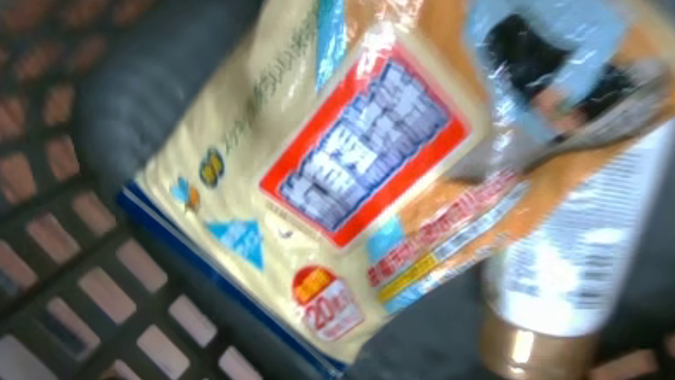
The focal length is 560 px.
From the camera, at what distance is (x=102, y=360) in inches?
9.54

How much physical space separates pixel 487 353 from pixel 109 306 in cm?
16.7

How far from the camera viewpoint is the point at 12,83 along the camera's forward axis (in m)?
0.215

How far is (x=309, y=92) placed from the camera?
0.621 ft

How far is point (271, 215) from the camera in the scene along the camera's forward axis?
23.2 cm

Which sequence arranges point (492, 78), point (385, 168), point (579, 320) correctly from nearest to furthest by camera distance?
point (492, 78) → point (385, 168) → point (579, 320)

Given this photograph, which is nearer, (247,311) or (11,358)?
(11,358)

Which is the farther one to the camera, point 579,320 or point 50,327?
point 50,327

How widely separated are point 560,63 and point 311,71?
77 mm

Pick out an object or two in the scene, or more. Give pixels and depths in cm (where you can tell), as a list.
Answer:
- clear bottle [558, 270]
- yellow packet [342, 159]: 19.6 cm

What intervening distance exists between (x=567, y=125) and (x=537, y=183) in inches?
0.86

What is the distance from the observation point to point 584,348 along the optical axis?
223 mm

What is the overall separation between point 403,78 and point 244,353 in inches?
7.11

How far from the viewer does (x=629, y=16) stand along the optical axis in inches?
5.73

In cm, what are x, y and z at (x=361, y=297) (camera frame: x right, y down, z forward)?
(1.0, 4.4, 23.0)

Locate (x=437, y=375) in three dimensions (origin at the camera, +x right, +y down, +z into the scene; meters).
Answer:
(0.051, 0.095, 0.279)

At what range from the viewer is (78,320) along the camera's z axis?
0.243 metres

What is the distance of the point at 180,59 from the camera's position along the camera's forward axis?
0.249 metres
